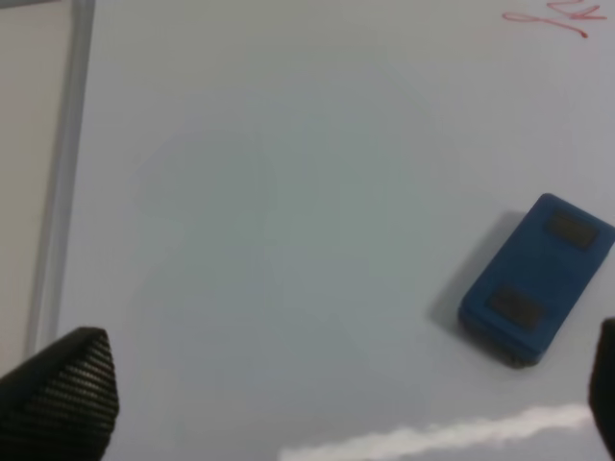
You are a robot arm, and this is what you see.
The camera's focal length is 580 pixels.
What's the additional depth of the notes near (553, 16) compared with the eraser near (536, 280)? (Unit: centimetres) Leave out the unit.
15.0

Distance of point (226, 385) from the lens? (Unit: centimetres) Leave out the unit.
35.7

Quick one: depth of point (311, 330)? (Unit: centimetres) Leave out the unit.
37.7

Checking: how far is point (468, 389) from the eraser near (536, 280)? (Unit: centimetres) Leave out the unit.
7.9

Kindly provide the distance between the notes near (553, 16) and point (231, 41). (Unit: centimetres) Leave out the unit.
28.1

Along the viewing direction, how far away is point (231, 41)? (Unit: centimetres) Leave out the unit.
50.8

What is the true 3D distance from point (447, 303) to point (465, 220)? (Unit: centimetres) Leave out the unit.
6.6

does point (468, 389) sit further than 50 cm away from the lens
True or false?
false

